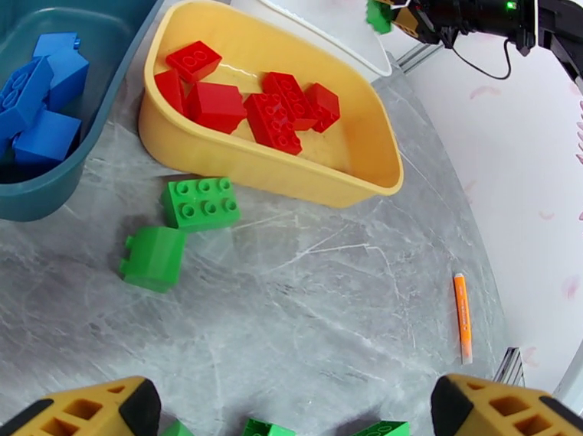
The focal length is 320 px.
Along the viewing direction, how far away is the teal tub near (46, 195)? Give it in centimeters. 11.8 cm
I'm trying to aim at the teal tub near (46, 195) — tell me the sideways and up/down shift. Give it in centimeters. 12.5 cm to the left, 5.0 cm up
